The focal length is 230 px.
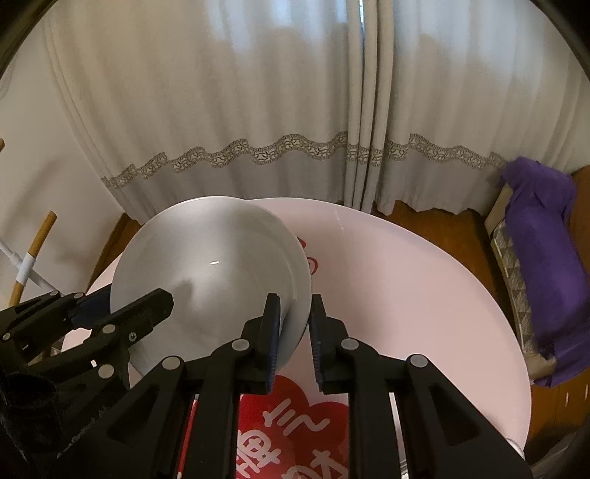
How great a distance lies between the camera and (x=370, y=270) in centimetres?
20.3

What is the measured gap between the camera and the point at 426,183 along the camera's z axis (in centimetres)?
86.9

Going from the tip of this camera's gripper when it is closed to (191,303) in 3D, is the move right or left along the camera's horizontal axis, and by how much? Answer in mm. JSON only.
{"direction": "left", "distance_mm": 69}

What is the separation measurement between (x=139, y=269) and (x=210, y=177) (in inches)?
35.88

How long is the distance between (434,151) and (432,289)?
83.1 cm

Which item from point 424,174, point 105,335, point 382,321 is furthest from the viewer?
point 424,174

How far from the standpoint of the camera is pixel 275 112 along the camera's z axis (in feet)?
2.31

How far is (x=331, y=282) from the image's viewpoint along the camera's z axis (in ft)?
0.66

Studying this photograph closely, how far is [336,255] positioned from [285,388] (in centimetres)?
13.0

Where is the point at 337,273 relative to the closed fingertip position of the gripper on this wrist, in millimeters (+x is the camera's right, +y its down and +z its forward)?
(41, -10, 76)

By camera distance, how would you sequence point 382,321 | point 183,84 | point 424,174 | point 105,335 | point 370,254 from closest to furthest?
point 105,335, point 382,321, point 370,254, point 183,84, point 424,174

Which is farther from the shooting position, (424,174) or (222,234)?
(424,174)

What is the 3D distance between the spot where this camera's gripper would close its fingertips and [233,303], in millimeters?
40

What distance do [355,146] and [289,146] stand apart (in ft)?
0.81

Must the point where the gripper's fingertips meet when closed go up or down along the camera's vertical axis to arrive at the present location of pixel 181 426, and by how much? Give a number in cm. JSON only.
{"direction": "down", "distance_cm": 1.7}

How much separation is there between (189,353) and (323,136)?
2.643 ft

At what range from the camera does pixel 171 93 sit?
24.61 inches

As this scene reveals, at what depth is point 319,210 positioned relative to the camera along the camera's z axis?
253 mm

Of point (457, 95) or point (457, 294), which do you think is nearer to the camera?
point (457, 294)

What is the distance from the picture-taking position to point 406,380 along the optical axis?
0.06 m

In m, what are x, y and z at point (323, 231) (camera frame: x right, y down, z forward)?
(0.033, -0.014, 0.236)

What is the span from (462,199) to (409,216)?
0.31 metres

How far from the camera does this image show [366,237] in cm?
22.5

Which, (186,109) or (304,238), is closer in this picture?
(304,238)

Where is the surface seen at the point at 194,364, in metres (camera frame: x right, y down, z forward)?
(-0.034, 0.041, 0.066)

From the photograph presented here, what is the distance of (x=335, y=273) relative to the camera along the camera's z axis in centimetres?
20.6

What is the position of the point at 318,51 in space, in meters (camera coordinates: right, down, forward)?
(0.082, -0.596, 0.505)
